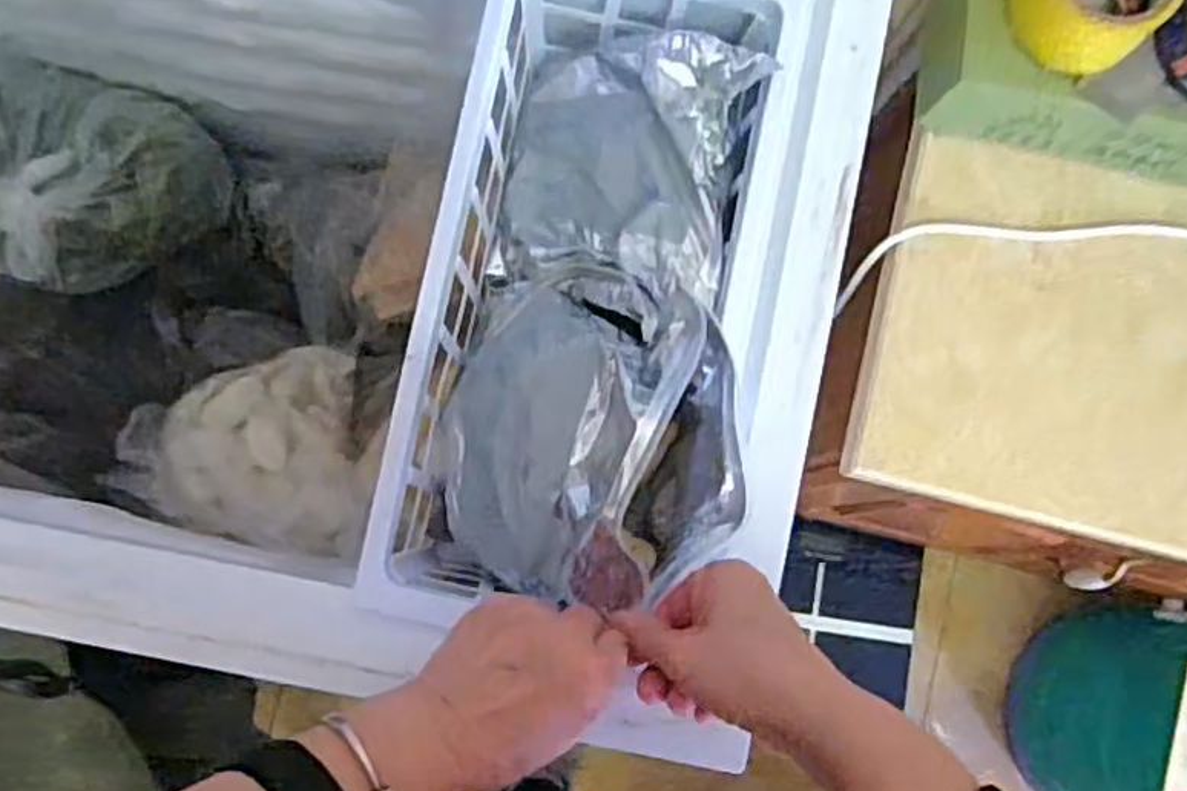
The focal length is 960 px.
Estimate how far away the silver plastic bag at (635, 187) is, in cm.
58.3
